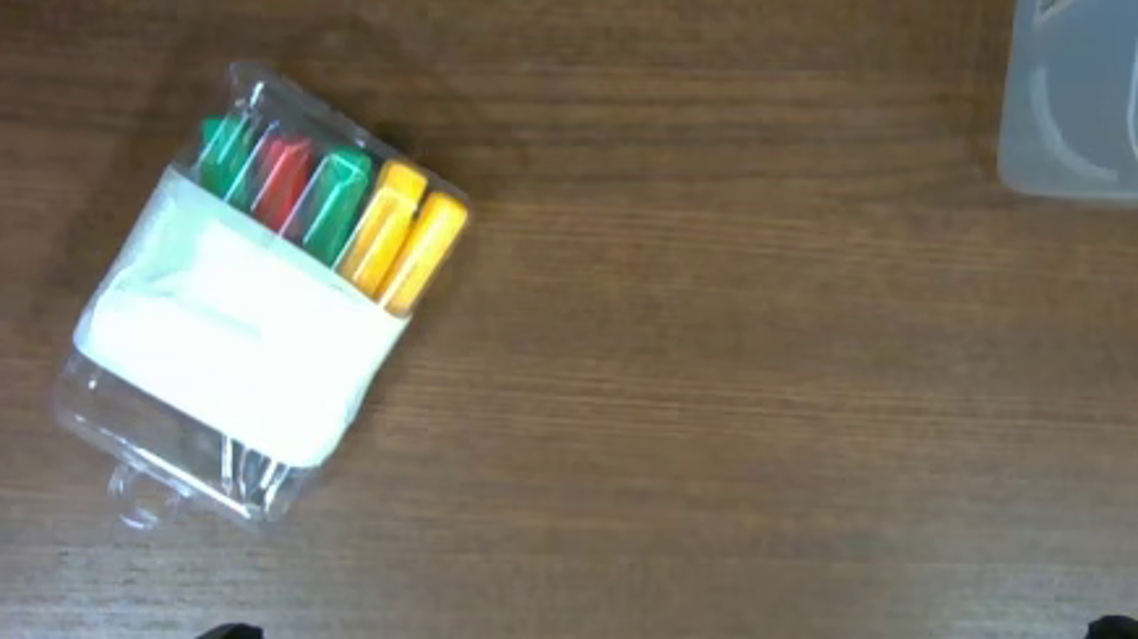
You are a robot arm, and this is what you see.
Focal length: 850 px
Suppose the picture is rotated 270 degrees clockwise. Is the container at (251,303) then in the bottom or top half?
bottom
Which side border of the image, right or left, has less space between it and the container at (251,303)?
left
